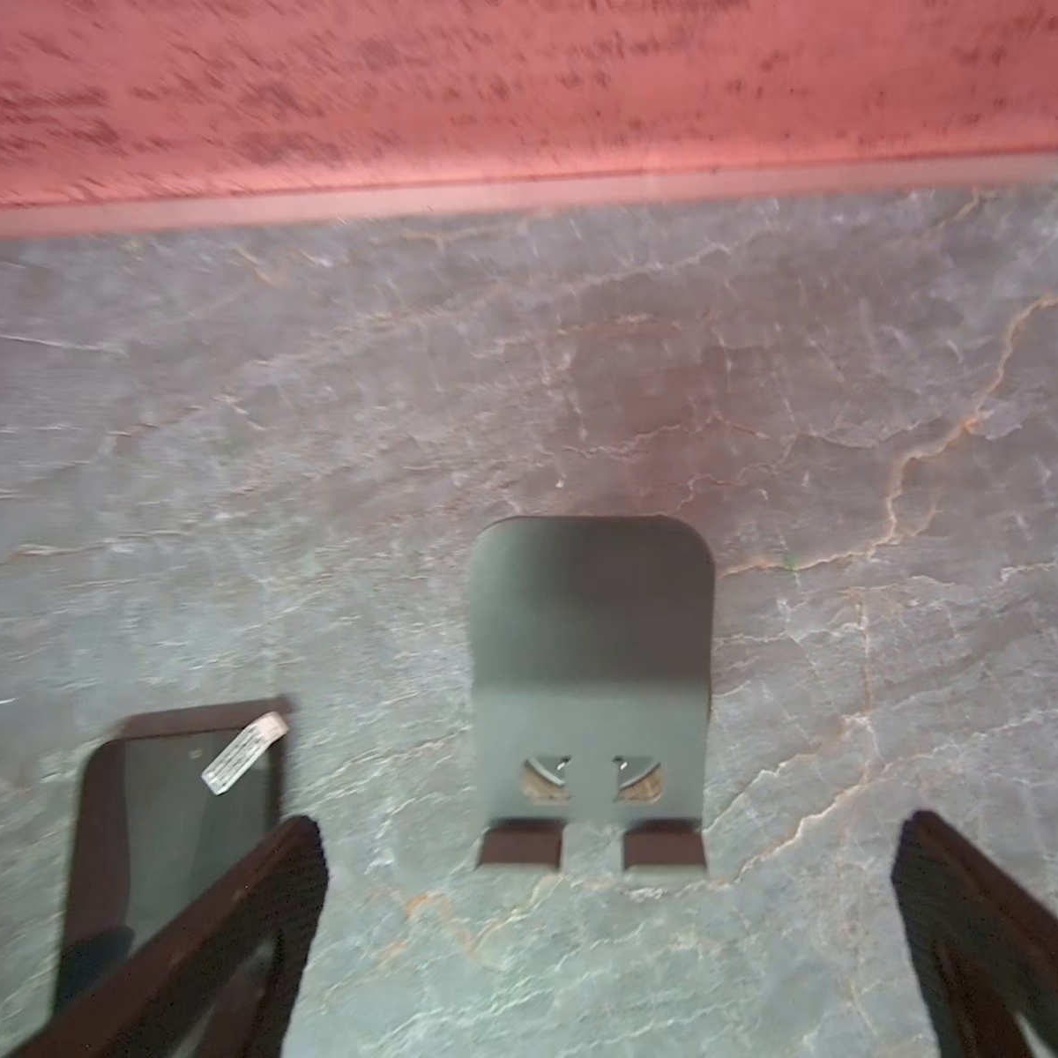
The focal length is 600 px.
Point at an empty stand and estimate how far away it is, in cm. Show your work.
Location: (588, 660)
Edge pixels: (585, 821), (594, 516)
Size in the image = √((594 − 585)² + (821 − 516)²) = 305 px
Real size ≈ 9.1 cm
Distance = focal length × real size / size in the image = 600 × 9.1 / 305 = 17.9 cm
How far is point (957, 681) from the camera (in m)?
0.25
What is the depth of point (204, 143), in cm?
29.5
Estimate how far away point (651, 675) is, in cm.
17.2
